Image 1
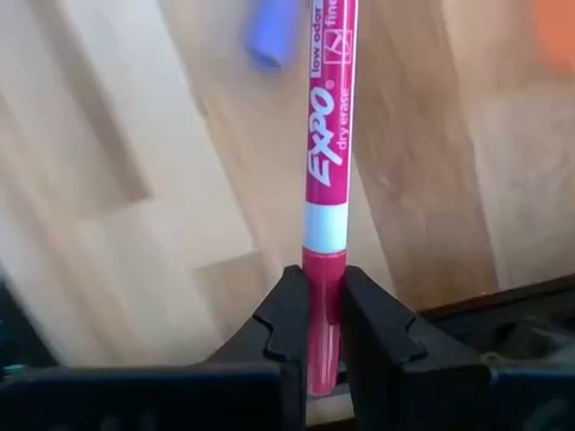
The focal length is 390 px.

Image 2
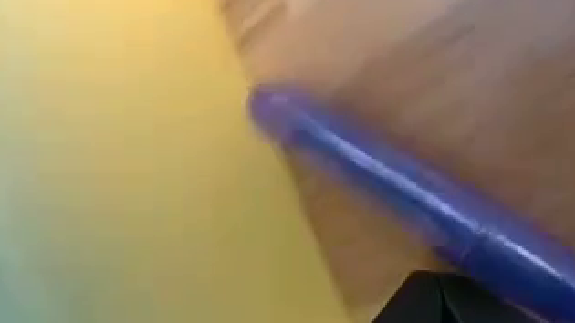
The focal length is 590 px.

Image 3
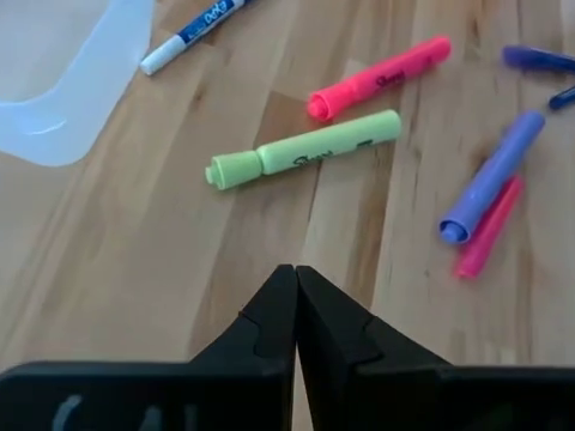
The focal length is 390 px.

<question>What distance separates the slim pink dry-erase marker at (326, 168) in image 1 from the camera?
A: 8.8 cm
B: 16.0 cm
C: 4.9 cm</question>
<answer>A</answer>
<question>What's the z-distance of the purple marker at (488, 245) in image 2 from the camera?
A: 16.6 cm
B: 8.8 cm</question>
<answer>B</answer>
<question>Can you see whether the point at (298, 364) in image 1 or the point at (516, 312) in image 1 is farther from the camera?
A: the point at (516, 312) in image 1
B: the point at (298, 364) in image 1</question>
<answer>A</answer>
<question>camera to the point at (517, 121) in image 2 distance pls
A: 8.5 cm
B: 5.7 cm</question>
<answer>A</answer>
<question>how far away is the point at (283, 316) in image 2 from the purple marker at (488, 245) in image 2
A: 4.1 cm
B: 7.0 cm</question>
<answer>A</answer>
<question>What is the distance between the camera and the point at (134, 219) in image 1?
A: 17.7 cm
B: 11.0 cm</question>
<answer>A</answer>
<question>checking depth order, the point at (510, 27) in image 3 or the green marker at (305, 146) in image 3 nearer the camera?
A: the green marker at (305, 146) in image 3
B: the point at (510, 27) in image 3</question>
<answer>A</answer>
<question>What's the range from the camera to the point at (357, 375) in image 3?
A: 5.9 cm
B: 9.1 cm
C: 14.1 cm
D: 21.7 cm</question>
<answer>A</answer>
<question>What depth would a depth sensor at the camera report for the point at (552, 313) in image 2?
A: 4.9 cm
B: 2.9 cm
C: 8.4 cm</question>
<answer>C</answer>
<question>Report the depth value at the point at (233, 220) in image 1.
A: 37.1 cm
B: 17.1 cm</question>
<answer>B</answer>
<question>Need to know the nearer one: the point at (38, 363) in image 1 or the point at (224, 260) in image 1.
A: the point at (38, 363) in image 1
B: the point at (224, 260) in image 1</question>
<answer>B</answer>
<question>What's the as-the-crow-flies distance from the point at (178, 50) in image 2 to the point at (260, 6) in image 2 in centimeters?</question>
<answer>1.7 cm</answer>
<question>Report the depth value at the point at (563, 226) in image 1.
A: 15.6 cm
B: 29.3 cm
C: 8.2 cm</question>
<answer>A</answer>
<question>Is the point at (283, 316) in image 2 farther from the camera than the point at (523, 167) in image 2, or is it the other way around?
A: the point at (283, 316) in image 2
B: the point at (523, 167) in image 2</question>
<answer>A</answer>
